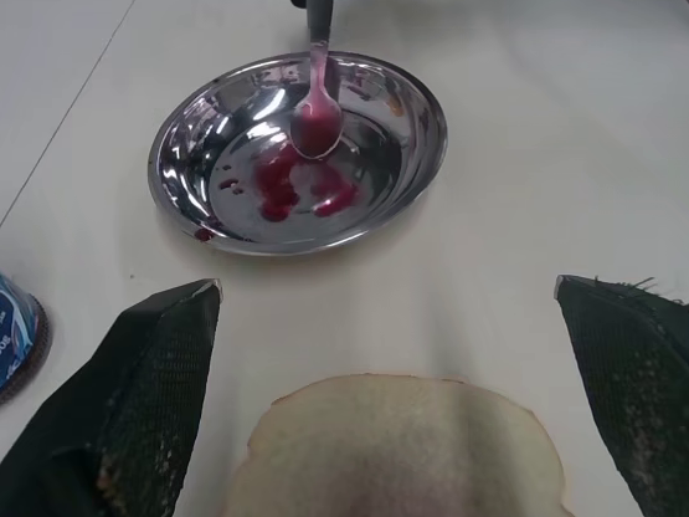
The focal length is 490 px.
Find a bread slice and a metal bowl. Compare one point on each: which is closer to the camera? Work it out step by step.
Bread slice: pixel (363, 459), depth ≈ 14.7 cm
Metal bowl: pixel (227, 175), depth ≈ 24.3 cm
Compare the depths: 14.7 < 24.3
Closer: bread slice
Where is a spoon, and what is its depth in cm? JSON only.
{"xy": [315, 128], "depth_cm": 23.7}
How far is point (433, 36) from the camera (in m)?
0.305
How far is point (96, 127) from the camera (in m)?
0.288
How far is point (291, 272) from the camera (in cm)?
20.8
